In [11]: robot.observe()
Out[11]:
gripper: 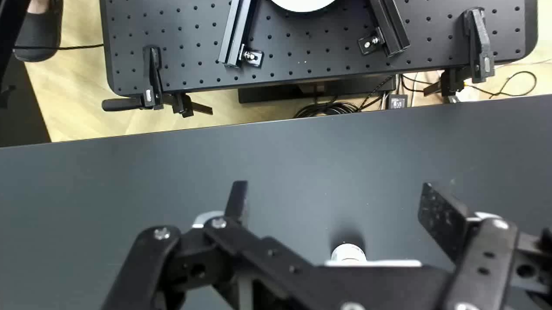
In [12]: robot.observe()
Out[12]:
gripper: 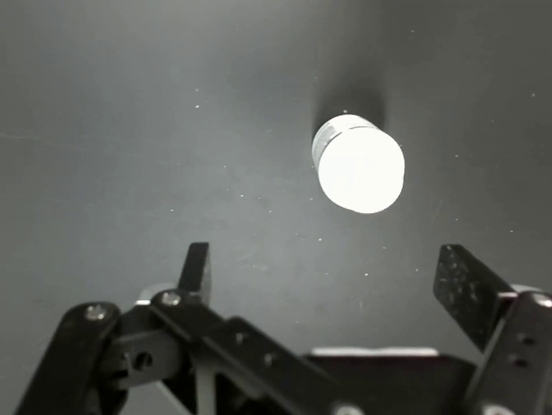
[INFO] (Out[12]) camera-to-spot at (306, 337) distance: 0.428 meters
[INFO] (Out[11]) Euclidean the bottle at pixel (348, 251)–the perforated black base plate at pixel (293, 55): 0.321 meters
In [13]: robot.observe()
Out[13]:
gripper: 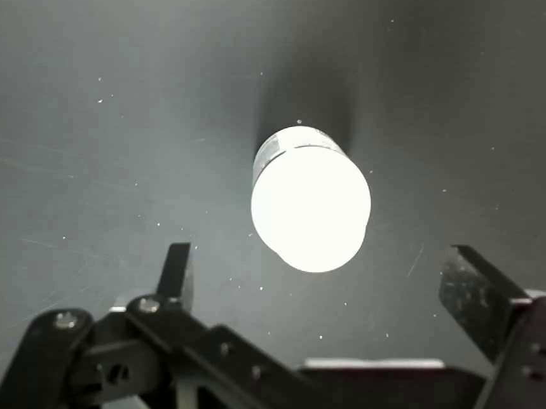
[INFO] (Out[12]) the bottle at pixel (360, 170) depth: 0.284 meters
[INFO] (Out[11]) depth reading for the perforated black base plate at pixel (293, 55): 0.508 meters
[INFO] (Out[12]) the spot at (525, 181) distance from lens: 0.372 meters
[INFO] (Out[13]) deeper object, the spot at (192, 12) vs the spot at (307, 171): the spot at (192, 12)
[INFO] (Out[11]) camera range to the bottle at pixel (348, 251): 0.490 meters
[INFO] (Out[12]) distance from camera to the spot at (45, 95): 0.343 meters
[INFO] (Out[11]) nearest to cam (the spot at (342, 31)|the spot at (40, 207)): the spot at (342, 31)
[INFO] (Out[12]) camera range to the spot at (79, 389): 0.080 meters
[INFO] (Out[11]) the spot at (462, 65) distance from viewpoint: 0.478 meters
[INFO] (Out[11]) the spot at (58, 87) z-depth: 1.422 meters
